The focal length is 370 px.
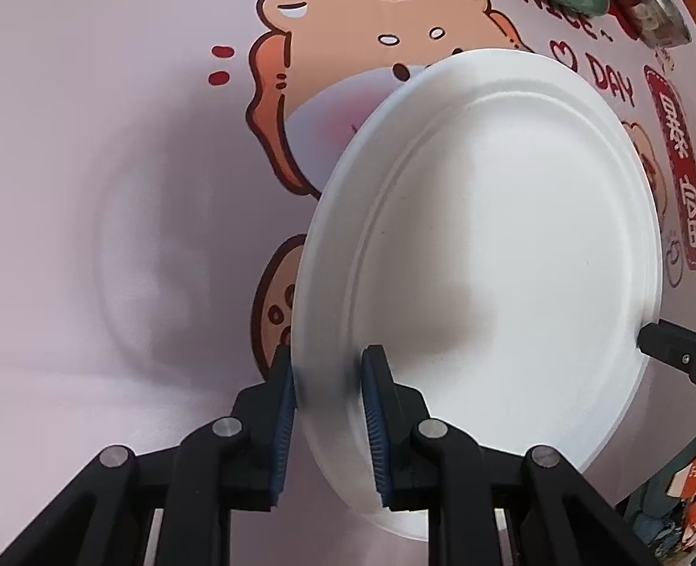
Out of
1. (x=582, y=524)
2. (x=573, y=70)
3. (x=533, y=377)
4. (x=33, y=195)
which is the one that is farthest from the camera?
(x=573, y=70)

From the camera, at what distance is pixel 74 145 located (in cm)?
11.5

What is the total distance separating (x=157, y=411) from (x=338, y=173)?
110mm

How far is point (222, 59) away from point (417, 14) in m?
0.11

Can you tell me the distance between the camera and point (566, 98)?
0.13 meters

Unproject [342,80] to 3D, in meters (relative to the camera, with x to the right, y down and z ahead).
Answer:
(-0.001, -0.089, 0.147)

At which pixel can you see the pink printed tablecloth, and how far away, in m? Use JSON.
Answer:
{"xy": [53, 155], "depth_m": 0.112}

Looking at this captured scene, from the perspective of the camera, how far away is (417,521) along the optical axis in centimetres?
13.5

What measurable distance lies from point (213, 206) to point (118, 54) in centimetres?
8.9

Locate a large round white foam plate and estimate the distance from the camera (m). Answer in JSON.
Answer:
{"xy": [497, 240], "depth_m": 0.145}

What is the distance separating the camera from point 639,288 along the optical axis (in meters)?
0.18

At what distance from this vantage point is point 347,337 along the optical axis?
0.389ft

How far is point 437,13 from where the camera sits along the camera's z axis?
164mm

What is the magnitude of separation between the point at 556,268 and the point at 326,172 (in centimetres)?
11.6

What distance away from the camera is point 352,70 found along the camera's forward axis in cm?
14.9

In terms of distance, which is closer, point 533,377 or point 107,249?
point 107,249

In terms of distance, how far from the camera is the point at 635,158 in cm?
15.3

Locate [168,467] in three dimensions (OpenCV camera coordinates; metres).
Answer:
(-0.039, 0.042, 0.069)

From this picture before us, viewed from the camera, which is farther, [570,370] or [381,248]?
[570,370]
